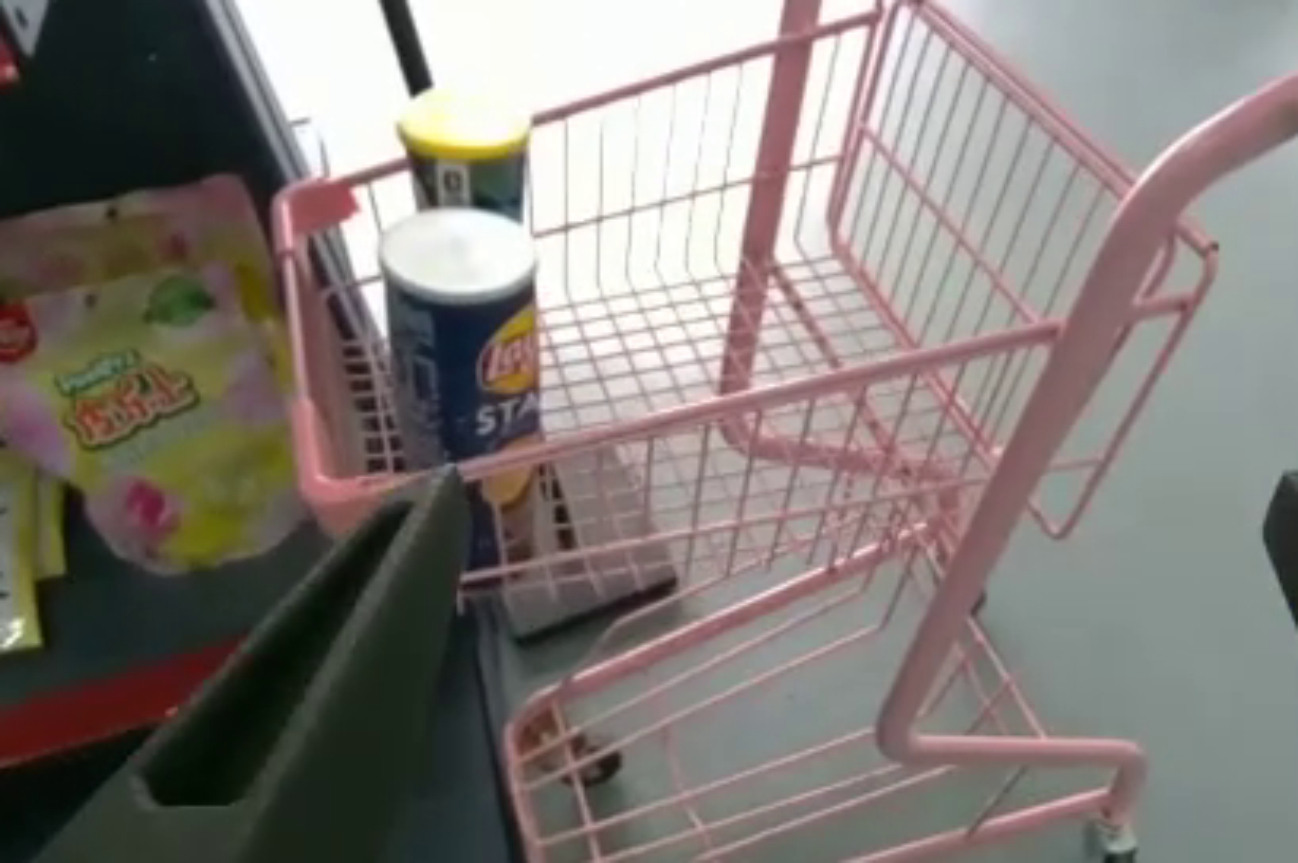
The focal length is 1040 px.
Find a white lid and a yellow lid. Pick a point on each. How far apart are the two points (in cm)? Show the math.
White lid: pixel (458, 255), depth ~ 45.2 cm
Yellow lid: pixel (464, 128), depth ~ 52.5 cm
Gap across the image ~ 8.7 cm
Depth gap = 52.5 - 45.2 = 7.3 cm
Distance = sqrt(gap across the image**2 + depth gap**2) = sqrt(8.7**2 + 7.3**2) = 11.4 cm
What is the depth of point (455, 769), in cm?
104.5
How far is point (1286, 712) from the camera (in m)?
1.24
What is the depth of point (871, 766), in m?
1.18
